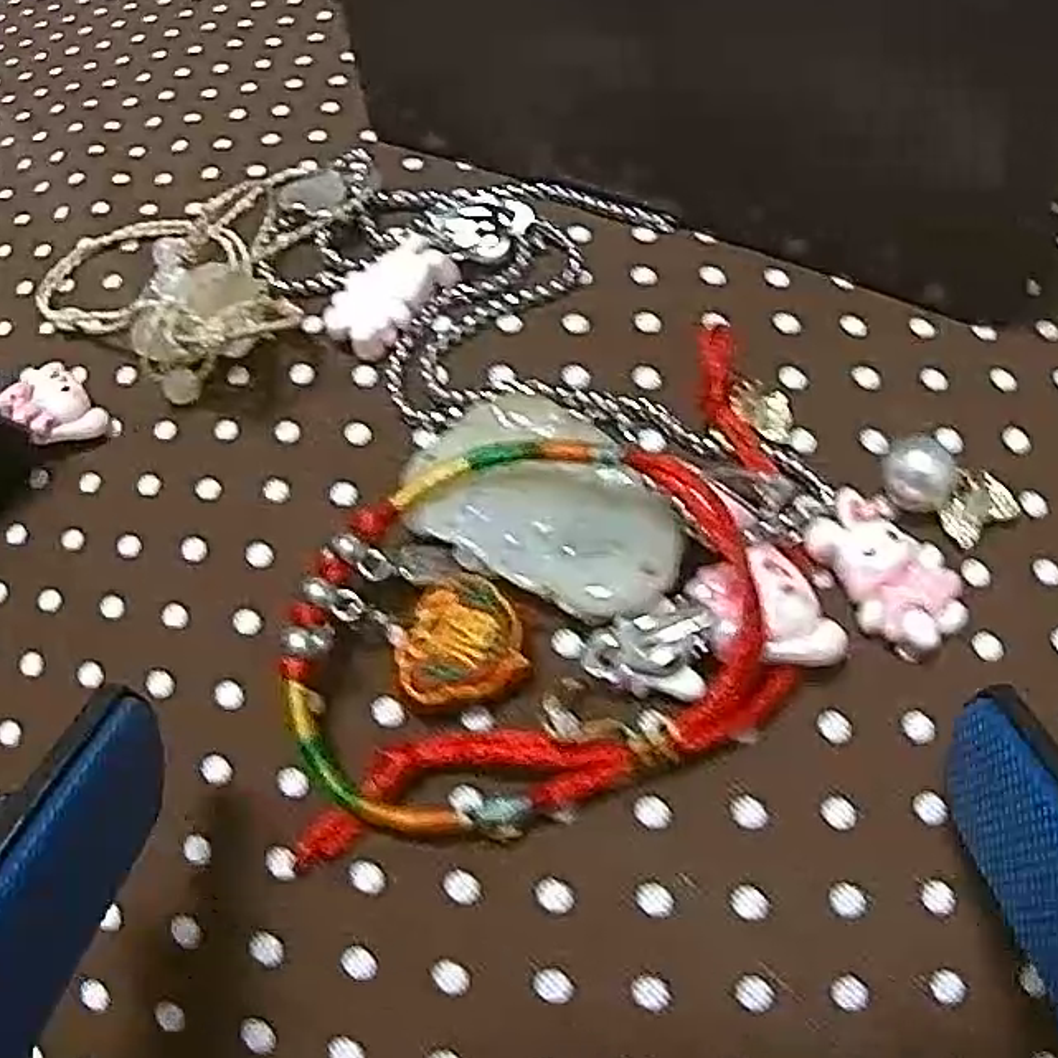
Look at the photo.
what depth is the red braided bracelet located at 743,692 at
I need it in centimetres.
around 12.4 cm
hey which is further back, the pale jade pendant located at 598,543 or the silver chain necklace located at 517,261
the silver chain necklace
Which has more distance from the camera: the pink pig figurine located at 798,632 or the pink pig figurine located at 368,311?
the pink pig figurine located at 368,311
